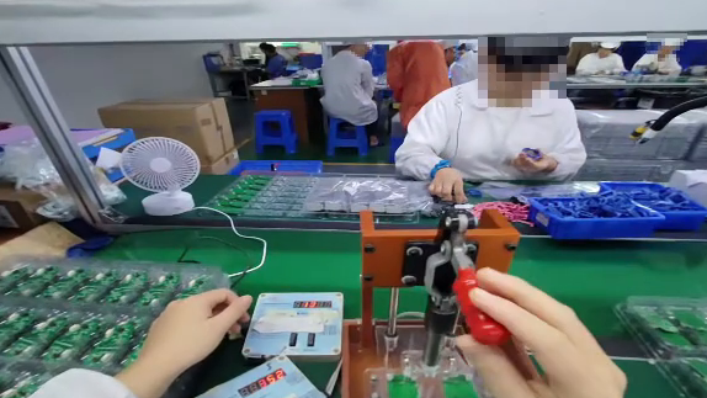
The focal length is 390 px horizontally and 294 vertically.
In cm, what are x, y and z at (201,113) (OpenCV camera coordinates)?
(-83.4, -62.0, 214.2)

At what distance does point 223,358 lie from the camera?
463mm

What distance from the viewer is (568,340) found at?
0.18m

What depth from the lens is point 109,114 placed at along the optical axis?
6.931 feet

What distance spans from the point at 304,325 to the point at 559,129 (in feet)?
3.43

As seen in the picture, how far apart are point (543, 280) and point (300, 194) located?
2.069 ft

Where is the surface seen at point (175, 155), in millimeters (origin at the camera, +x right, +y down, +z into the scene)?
(-389, -126, 847)

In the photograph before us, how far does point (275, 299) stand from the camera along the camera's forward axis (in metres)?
0.53

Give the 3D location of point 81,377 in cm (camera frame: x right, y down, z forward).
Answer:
(-21.0, 18.3, 28.4)

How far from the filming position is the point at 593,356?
18.4 centimetres

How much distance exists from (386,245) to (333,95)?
3361mm

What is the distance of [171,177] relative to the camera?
2.940ft

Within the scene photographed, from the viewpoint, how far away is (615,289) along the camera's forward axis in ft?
3.02

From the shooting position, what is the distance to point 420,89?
270.2 cm

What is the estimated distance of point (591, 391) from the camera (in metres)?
0.17
